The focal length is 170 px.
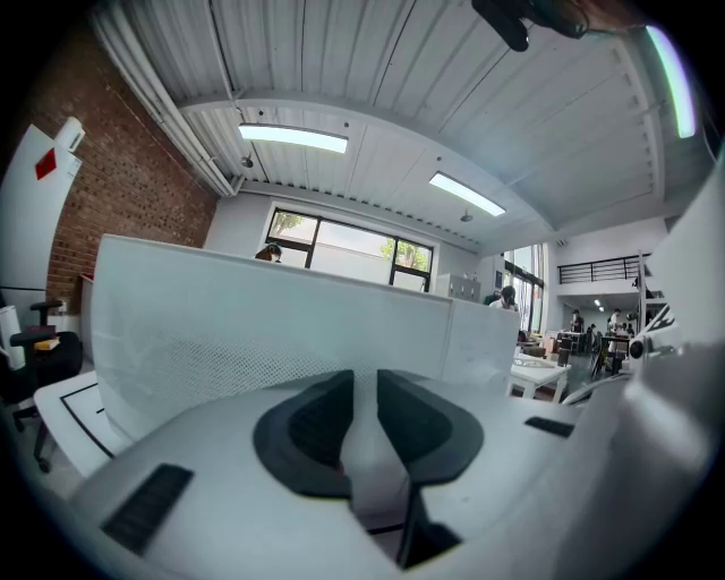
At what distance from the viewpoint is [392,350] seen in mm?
113

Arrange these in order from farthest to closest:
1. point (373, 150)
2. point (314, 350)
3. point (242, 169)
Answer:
point (242, 169)
point (373, 150)
point (314, 350)

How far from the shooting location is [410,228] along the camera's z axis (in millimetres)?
3253

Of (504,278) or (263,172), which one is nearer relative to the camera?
(263,172)

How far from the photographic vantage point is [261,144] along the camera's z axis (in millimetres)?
1698

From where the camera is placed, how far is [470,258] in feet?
12.209

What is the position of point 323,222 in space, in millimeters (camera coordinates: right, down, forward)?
(-791, -1310, 3168)

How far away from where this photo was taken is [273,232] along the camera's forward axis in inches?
115.31

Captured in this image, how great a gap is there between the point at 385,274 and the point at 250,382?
11.235 ft

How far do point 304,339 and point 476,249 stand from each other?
15.199 ft

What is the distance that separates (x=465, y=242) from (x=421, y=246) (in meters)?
1.067

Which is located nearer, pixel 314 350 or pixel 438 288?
pixel 314 350

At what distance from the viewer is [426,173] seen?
2001 mm

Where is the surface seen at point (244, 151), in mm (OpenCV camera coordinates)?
(-1741, -2015, 1772)

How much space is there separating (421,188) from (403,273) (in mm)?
1737

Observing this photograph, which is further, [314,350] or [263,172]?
[263,172]

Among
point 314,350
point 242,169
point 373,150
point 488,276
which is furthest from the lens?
point 488,276

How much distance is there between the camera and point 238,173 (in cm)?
227.1

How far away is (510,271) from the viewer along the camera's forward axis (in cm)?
418.6

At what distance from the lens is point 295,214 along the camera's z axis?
9.947ft

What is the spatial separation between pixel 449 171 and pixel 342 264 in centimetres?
232.6

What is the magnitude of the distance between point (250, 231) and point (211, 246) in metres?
0.786

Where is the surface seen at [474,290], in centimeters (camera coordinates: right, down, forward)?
(220.6, 2.2, 308.4)
